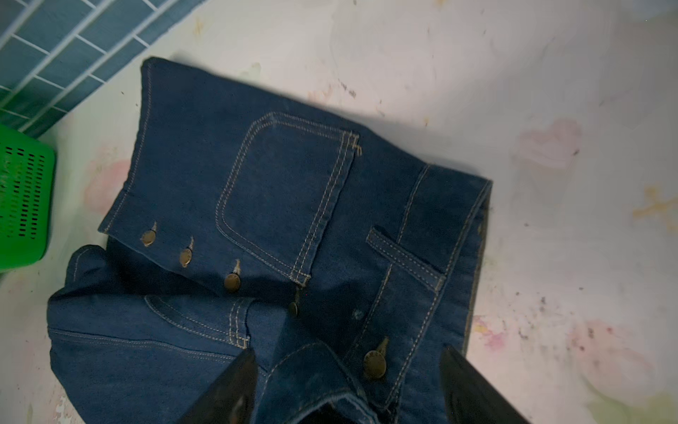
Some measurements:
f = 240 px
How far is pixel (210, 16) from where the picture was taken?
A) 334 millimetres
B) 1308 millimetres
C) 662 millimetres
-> A)
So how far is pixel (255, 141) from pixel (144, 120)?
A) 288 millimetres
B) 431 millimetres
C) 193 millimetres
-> C)
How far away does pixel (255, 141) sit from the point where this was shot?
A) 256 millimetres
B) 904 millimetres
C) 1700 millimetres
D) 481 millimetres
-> A)
